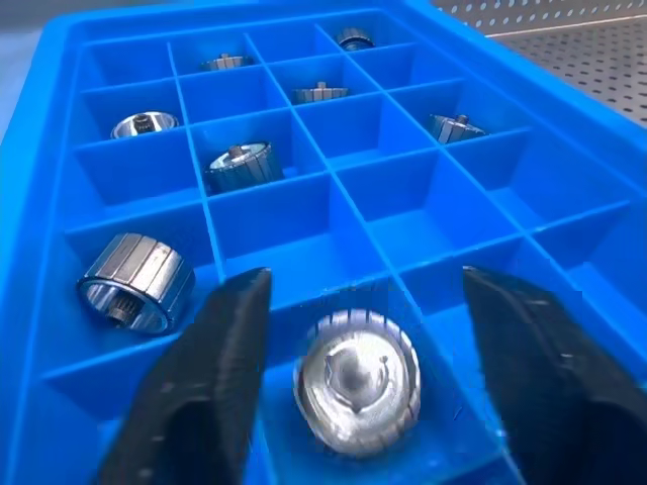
* **point 285,200 range from camera (m):** 0.170
* **point 87,65 camera range (m):** 0.227
* **depth excess of point 498,109 over point 41,415 (m):** 0.111
* **point 554,309 distance from viewpoint (m):** 0.074
* **point 67,119 z-depth (m):** 0.179
